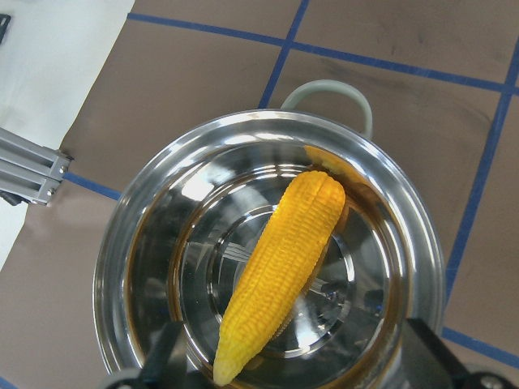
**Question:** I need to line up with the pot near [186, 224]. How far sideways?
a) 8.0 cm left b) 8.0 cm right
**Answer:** a

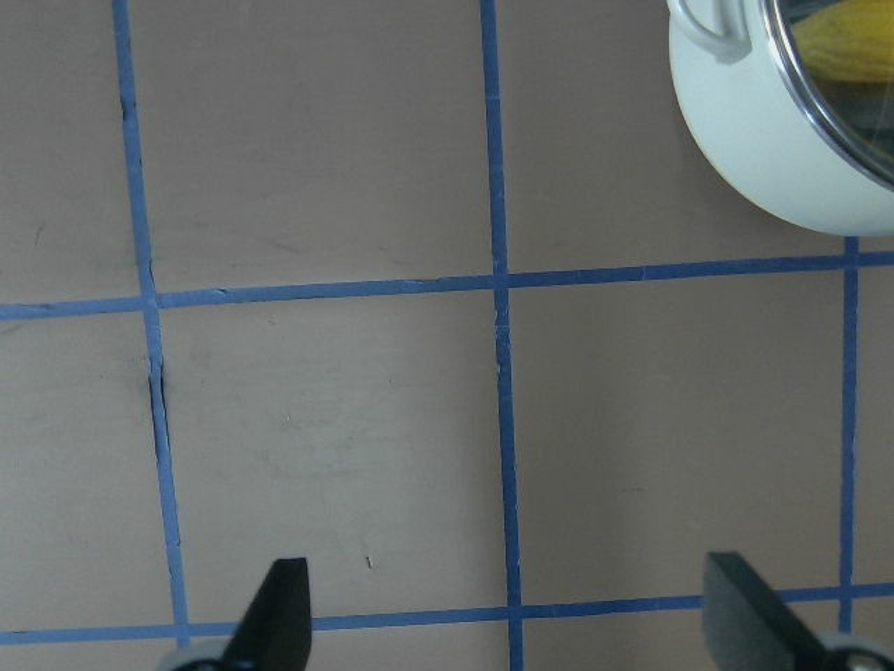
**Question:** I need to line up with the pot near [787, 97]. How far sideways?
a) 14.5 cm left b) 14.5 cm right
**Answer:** b

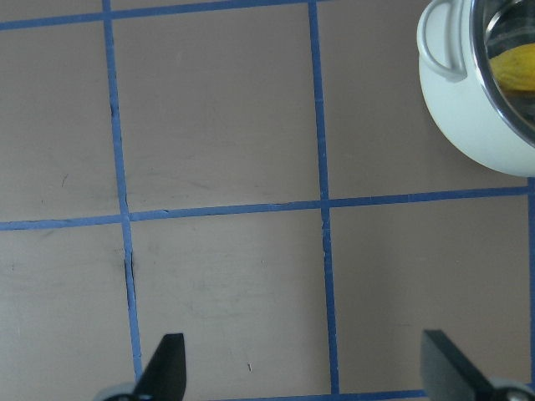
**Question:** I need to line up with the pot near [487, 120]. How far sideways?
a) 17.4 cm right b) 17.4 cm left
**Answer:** a

